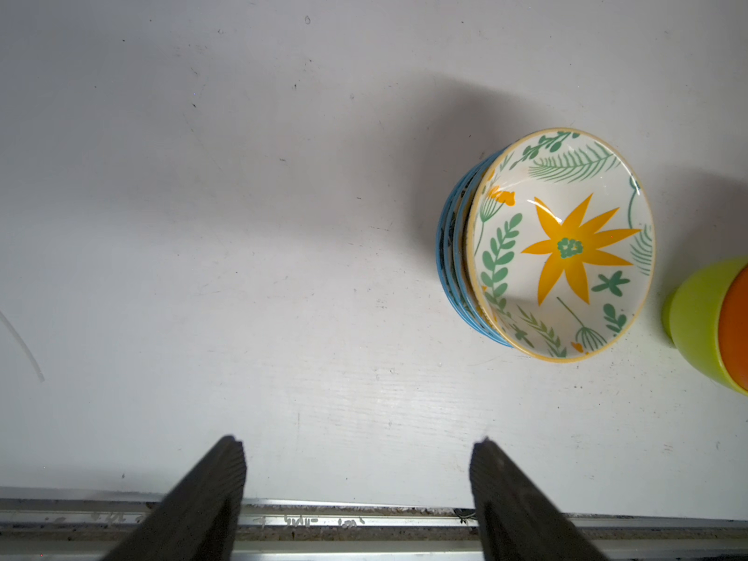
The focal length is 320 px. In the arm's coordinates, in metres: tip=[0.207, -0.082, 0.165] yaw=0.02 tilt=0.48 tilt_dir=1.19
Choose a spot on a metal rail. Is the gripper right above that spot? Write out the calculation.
Metal rail: pixel (354, 524)
Spot straight below the gripper: (322, 336)
Gap right in the picture ≈ 0.025 m
Gap up in the picture ≈ -0.151 m
Picture right, in the arm's axes = (cos(yaw), sin(yaw)) = (cos(0.02), sin(0.02)) = (1.000, 0.020)
Picture up, in the arm's axes = (-sin(yaw), cos(yaw)) = (-0.020, 1.000)
Move = gap right × picture right + gap up × picture up = 0.025 × (1.000, 0.020) + (-0.151) × (-0.020, 1.000) = (0.028, -0.150) m
Goal = tip + move = (0.207, -0.082) + (0.028, -0.150) = (0.235, -0.232) m
Length of the move = √(0.028² + (-0.150)²) = 0.153 m
Lined up (within 0.02 m)? 0.153 ≥ 0.02, so no
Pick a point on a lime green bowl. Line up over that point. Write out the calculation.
Lime green bowl: pixel (699, 320)
Spot straight below the gripper: (322, 336)
Gap right in the picture ≈ 0.301 m
Gap up in the picture ≈ 0.008 m
Picture right, in the arm's axes = (cos(yaw), sin(yaw)) = (cos(0.02), sin(0.02)) = (1.000, 0.020)
Picture up, in the arm's axes = (-sin(yaw), cos(yaw)) = (-0.020, 1.000)
Move = gap right × picture right + gap up × picture up = 0.301 × (1.000, 0.020) + 0.008 × (-0.020, 1.000) = (0.301, 0.014) m
Goal = tip + move = (0.207, -0.082) + (0.301, 0.014) = (0.508, -0.068) m
Length of the move = √(0.301² + 0.014²) = 0.301 m
Lined up already (within 0.02 m)? 0.301 ≥ 0.02, so no
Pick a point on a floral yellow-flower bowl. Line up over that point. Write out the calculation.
Floral yellow-flower bowl: pixel (563, 243)
Spot straight below the gripper: (322, 336)
Gap right in the picture ≈ 0.164 m
Gap up in the picture ≈ 0.066 m
Picture right, in the arm's axes = (cos(yaw), sin(yaw)) = (cos(0.02), sin(0.02)) = (1.000, 0.020)
Picture up, in the arm's axes = (-sin(yaw), cos(yaw)) = (-0.020, 1.000)
Move = gap right × picture right + gap up × picture up = 0.164 × (1.000, 0.020) + 0.066 × (-0.020, 1.000) = (0.163, 0.069) m
Goal = tip + move = (0.207, -0.082) + (0.163, 0.069) = (0.370, -0.013) m
Length of the move = √(0.163² + 0.069²) = 0.177 m
Lined up already (within 0.02 m)? 0.177 ≥ 0.02, so no
